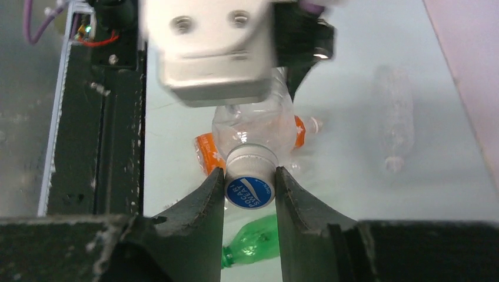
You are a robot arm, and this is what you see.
Question: In 3D, how far are the fingertips from the green bottle? Roughly is fine.
Answer: Approximately 25 centimeters.

